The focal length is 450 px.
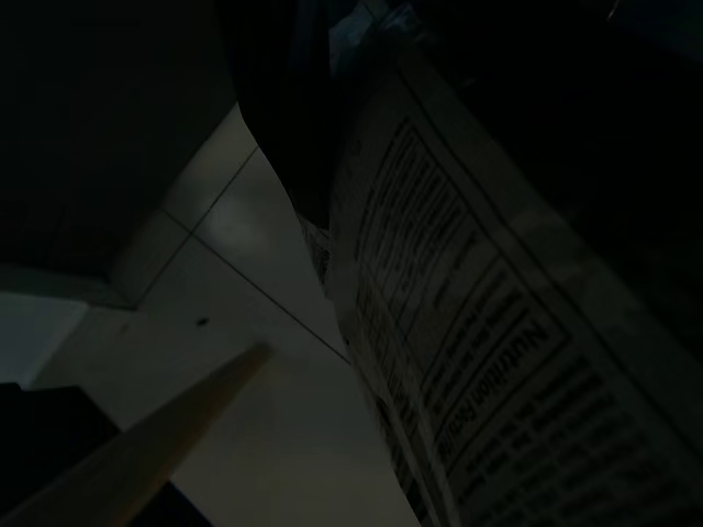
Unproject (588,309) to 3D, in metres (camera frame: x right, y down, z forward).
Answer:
(0.033, 0.007, 0.062)

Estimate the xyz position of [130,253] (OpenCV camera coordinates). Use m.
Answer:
(-0.423, -0.010, 0.847)

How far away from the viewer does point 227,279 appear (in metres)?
0.83

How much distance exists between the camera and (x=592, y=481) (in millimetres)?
65

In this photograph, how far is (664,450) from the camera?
5.7 centimetres

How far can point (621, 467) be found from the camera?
0.06m

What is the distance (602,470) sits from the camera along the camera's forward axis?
2.49 inches

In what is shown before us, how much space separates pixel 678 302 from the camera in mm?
57

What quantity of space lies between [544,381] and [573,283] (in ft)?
0.05

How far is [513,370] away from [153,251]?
2.859ft

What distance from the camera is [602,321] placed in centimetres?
6.1

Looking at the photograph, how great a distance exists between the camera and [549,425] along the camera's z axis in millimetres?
69
